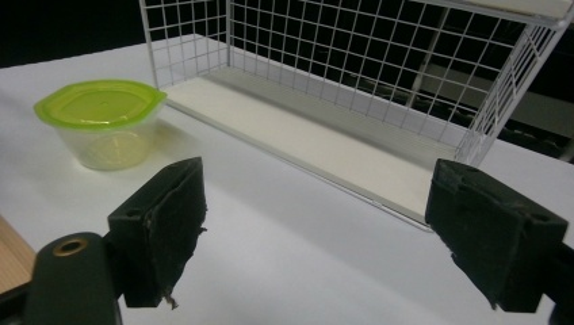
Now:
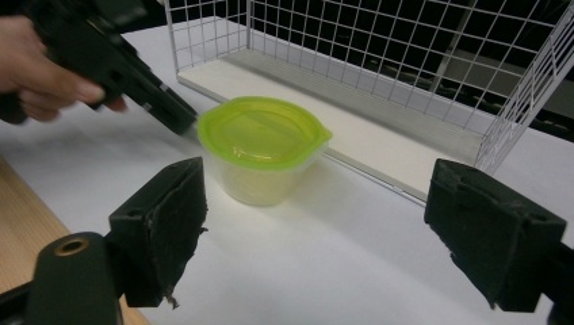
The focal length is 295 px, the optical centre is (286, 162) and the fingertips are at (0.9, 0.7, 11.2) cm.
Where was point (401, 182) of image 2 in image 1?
[380, 196]
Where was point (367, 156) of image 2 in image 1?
[347, 171]
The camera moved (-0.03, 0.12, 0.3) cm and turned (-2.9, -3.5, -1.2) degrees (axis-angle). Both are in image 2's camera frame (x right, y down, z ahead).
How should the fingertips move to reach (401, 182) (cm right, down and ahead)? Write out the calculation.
Same point in image 1: (380, 196)
Lens distortion: small
Without the rotation = (380, 196) rotated by (2.9, 3.5, 1.2) degrees = (399, 184)
Shift in x = 399 - 401 = -2 px, too small to triangulate
Depth by eye ≈ 29.0 cm
Right of the camera = (x - centre x) * depth / focal length = (401 - 286) * 29.0 / 295 = 11.3 cm
Down from the camera = (y - centre y) * depth / focal length = (182 - 162) * 29.0 / 295 = 2.0 cm
From the fingertips = (right, down, depth) - fingertips = (11.3, 2.0, 29.0) - (0.9, 0.7, 11.2) = (10.4, 1.3, 17.8) cm
Between the fingers? no
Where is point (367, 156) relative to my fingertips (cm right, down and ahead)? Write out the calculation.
Same point in image 1: (347, 171)
Lens distortion: small
Without the rotation = (347, 171) rotated by (2.9, 3.5, 1.2) degrees = (366, 158)
Shift in y = 158 - 156 = 2 px, too small to triangulate
Depth by eye ≈ 31.6 cm
Right of the camera = (x - centre x) * depth / focal length = (367 - 286) * 31.6 / 295 = 8.7 cm
Down from the camera = (y - centre y) * depth / focal length = (156 - 162) * 31.6 / 295 = -0.6 cm
From the fingertips = (right, down, depth) - fingertips = (8.7, -0.6, 31.6) - (0.9, 0.7, 11.2) = (7.8, -1.3, 20.4) cm
Between the fingers? no
